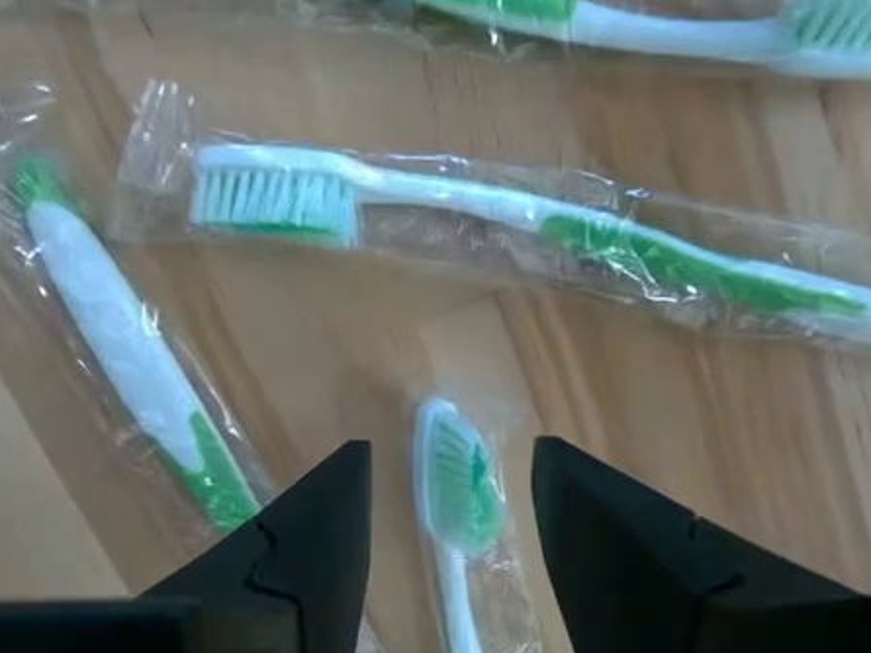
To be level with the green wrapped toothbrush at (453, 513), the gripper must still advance 2 cm.
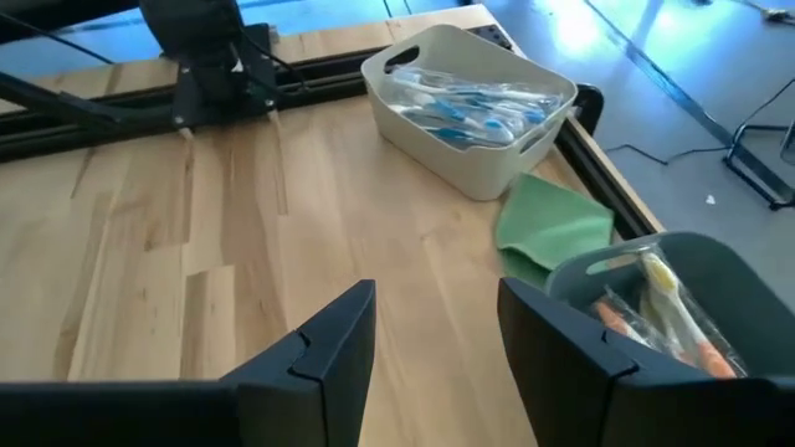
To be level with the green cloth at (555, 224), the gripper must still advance 25 cm.
